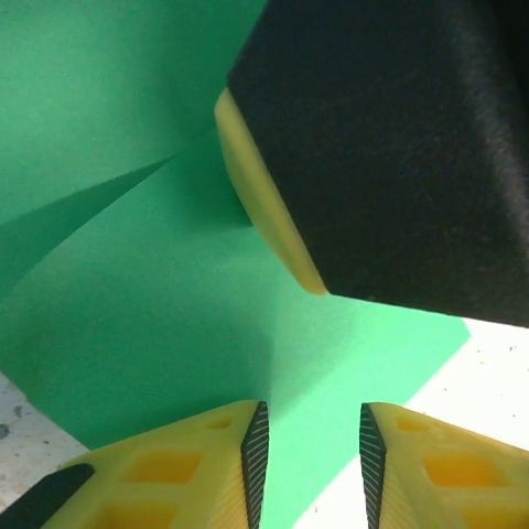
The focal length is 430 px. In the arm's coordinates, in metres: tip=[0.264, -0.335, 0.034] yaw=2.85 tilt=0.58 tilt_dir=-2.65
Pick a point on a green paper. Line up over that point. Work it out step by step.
Green paper: pixel (162, 314)
Spot straight below the gripper: (279, 387)
Offset right in the picture ≈ -0.029 m
Offset up in the picture ≈ 0.021 m
Picture right, in the arm's axes = (cos(yaw), sin(yaw)) = (cos(2.85), sin(2.85)) = (-0.958, 0.287)
Picture up, in the arm's axes = (-sin(yaw), cos(yaw)) = (-0.287, -0.958)
Move = offset right × picture right + offset up × picture up = -0.029 × (-0.958, 0.287) + 0.021 × (-0.287, -0.958) = (0.022, -0.028) m
Goal = tip + move = (0.264, -0.335) + (0.022, -0.028) = (0.286, -0.363) m
Distance to move = √(0.022² + (-0.028)²) = 0.036 m
Lined up before the move (within 0.02 m)? 0.036 ≥ 0.02, so no
